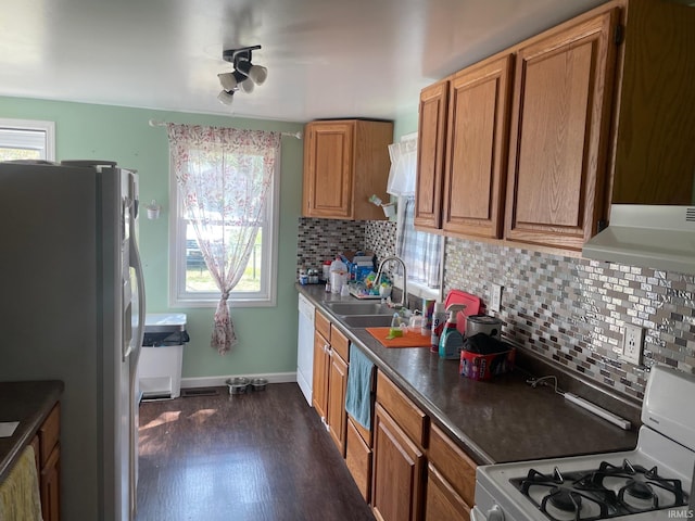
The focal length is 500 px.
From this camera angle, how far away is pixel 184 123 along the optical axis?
3928 millimetres

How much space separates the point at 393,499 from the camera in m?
2.11

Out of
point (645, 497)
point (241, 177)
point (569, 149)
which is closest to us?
point (645, 497)

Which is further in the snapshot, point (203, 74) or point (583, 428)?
point (203, 74)

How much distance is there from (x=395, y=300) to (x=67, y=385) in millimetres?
2205

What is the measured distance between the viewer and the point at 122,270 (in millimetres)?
1976

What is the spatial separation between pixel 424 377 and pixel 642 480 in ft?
2.77

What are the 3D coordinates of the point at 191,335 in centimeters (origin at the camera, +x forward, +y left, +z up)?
(410, 127, -62)

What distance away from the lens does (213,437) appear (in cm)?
331

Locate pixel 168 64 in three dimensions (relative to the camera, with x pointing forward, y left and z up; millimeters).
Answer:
(2574, 915, 1004)

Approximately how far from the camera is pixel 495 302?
2408 mm

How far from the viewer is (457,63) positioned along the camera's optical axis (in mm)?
2297

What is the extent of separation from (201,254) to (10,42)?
2.06 meters

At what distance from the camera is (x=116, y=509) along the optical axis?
2.00 metres

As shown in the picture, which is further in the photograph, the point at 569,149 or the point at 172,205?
the point at 172,205

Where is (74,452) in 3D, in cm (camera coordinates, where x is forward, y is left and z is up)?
(196, 106, -75)

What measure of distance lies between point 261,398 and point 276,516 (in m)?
1.53

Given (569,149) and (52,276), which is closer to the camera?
(569,149)

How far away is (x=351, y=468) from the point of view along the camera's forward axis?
270 cm

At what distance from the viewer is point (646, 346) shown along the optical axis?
1.60 metres

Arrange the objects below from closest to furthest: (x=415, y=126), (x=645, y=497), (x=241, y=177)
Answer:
(x=645, y=497)
(x=415, y=126)
(x=241, y=177)

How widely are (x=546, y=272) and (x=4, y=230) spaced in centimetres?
209

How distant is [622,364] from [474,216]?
790 millimetres
